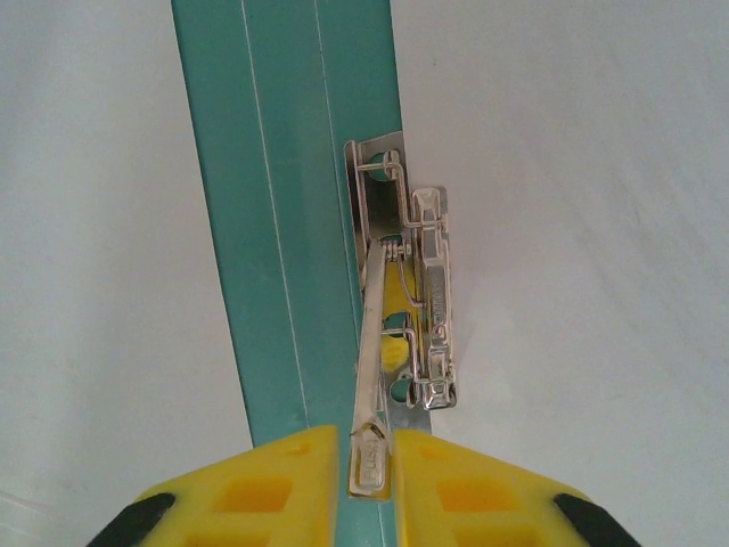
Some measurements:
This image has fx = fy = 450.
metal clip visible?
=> Yes
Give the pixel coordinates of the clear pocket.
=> No clear pocket visible
